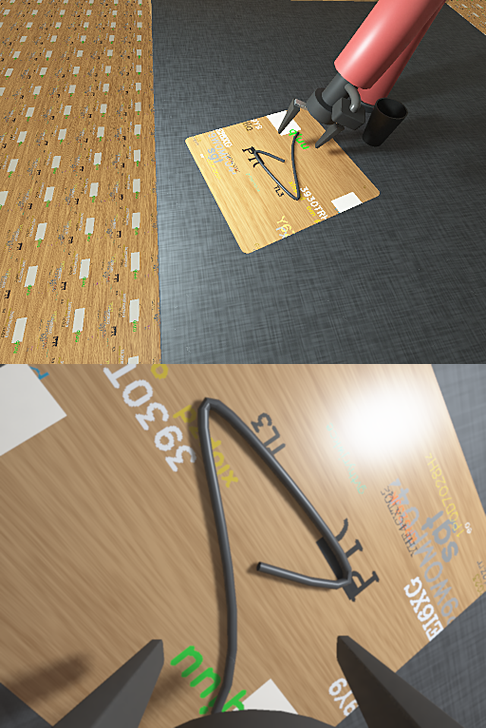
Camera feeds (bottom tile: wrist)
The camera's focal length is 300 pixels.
Query: depth from camera for the spot at (271,539)
Measure in inches. Round it. Digits only.
Result: 7
Query: Determine the distance from the spot at (427,567) to the spot at (384,611). Measure in inches. Round it. Digits only.
Result: 2
Query: What is the distance between the camera and the spot at (427,567)? Measure in inches. Round it. Digits only.
Result: 9
Query: what is distance of the spot at (278,447) to the camera
Measure in inches. Round it. Digits only.
Result: 7
Query: Of the spot at (203,376) and the spot at (384,611), which sits deeper in the scene?
Result: spot at (384,611)
Query: So how far away from us is the spot at (328,706) in this picture? Measure in inches. Round it. Digits only.
Result: 9
